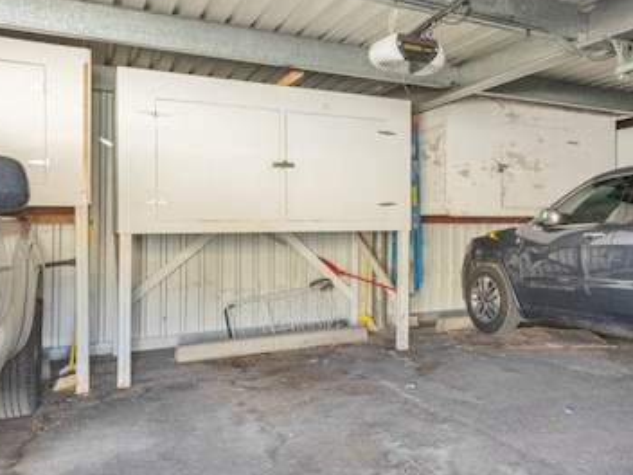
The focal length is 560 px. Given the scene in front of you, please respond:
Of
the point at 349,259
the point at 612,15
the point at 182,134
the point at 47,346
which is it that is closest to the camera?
the point at 612,15

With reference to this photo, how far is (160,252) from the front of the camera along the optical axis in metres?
5.81

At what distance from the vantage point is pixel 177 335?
5.92 meters

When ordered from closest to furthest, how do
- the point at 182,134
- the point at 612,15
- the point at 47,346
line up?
the point at 612,15, the point at 182,134, the point at 47,346

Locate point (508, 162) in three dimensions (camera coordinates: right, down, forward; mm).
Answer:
(2233, -871, 6242)

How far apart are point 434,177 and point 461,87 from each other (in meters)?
1.22

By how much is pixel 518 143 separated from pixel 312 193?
2866mm

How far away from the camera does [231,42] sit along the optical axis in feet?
14.5

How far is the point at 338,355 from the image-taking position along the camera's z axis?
5.11 meters

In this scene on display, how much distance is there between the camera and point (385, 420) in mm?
3370

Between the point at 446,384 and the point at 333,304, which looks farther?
the point at 333,304

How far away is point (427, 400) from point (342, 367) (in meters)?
1.10

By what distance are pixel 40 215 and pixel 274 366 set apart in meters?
2.27

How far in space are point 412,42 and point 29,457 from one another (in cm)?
312

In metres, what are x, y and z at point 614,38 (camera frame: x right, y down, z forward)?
(2.12, -1.42, 3.71)

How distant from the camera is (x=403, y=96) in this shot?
617cm

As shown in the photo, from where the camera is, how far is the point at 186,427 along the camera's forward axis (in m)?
3.48

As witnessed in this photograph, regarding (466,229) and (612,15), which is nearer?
(612,15)

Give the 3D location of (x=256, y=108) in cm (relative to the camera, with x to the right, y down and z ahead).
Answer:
(-46, -104, 466)

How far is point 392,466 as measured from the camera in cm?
271

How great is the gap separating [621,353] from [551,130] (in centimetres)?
293

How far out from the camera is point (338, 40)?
4714 millimetres

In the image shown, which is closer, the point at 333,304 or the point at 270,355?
the point at 270,355
